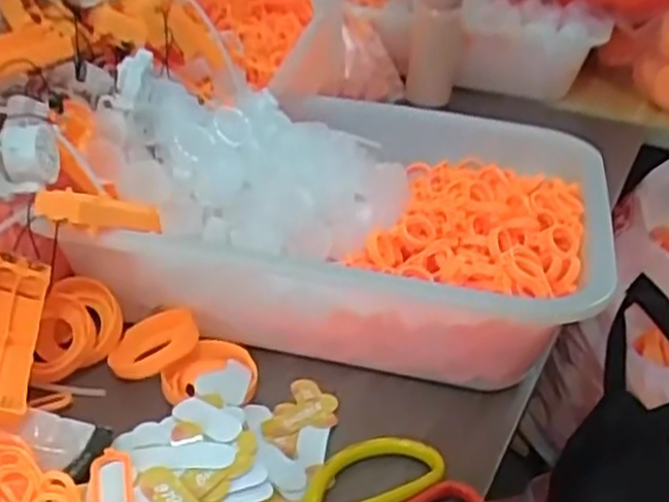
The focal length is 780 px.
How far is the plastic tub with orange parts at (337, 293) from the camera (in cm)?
56.9
